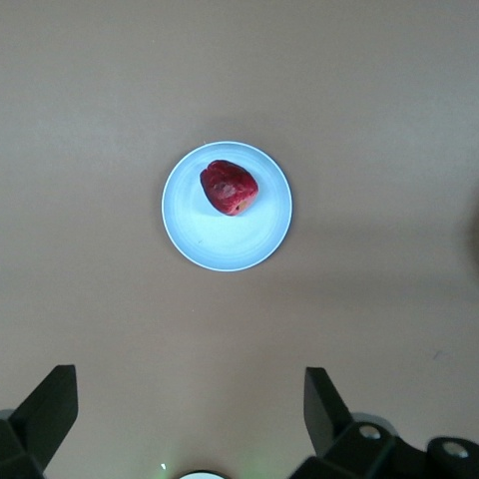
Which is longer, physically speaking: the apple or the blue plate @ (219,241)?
blue plate
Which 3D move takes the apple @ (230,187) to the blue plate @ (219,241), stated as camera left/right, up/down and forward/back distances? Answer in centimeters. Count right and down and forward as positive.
[-1.4, +7.6, +8.0]
